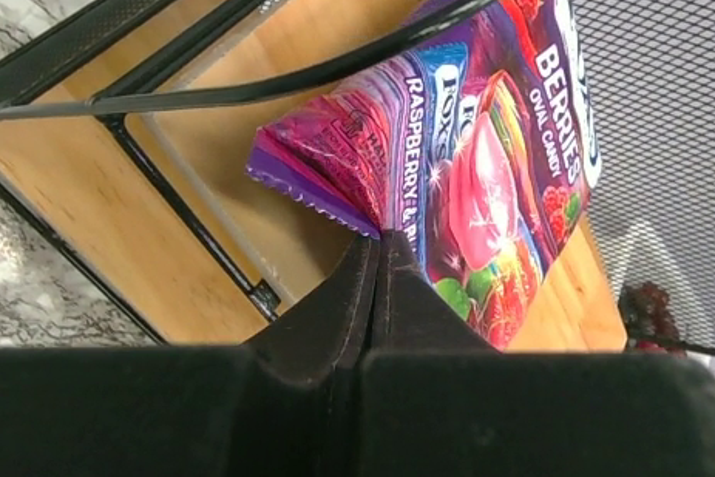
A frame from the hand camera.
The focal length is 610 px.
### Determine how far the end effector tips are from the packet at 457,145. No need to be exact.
36 millimetres.

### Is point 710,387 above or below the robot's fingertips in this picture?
Below.

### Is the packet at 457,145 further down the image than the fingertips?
No.

